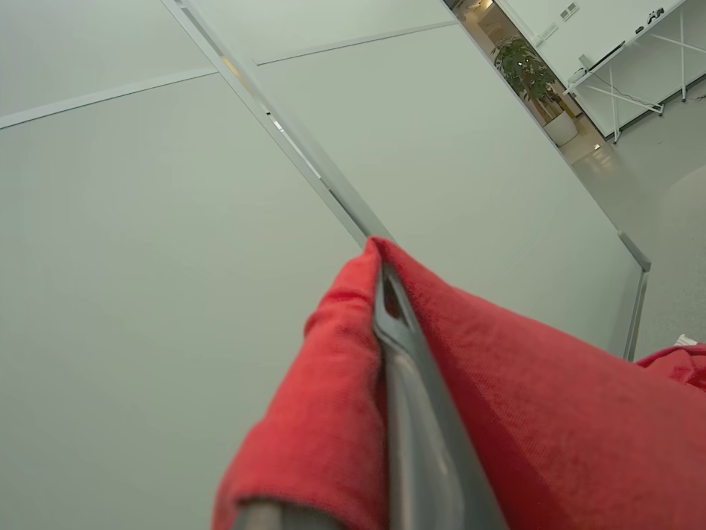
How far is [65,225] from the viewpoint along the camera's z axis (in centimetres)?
46.6

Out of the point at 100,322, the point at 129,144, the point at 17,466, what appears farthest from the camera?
the point at 129,144

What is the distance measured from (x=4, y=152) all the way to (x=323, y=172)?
1.614ft

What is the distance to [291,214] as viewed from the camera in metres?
0.648

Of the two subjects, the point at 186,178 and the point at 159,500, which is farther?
the point at 186,178

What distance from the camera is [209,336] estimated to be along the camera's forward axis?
50.4cm

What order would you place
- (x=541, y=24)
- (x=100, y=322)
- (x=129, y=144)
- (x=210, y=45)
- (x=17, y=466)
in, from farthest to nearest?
(x=541, y=24)
(x=210, y=45)
(x=129, y=144)
(x=100, y=322)
(x=17, y=466)

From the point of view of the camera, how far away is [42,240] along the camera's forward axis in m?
0.447

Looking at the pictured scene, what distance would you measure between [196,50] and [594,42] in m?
3.726

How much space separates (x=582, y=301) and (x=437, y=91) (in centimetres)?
73.9

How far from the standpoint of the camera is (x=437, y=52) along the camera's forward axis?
1159 millimetres

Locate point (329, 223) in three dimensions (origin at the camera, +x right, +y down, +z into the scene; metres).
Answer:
(-0.043, -0.079, 0.684)

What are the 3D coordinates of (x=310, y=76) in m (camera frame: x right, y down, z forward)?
(-0.097, -0.441, 0.826)

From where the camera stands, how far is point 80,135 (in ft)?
1.728

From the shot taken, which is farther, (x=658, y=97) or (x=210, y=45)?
(x=658, y=97)

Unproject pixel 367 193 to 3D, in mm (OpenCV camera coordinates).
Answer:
(34, -154, 764)

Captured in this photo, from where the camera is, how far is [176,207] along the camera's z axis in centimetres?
55.1

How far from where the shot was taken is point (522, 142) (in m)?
1.192

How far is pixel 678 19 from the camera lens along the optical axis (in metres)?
2.730

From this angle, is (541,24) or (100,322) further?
(541,24)

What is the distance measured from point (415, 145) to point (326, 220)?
14.83 inches

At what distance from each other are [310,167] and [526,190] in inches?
27.91

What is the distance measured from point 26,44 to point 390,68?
0.800 metres
